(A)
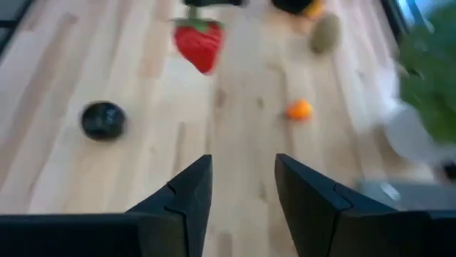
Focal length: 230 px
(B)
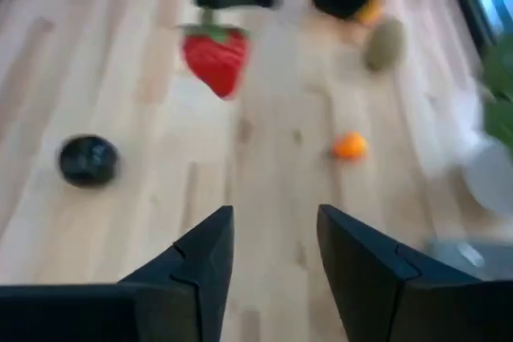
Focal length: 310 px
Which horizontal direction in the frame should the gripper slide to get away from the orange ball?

Left

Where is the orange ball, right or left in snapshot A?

Right

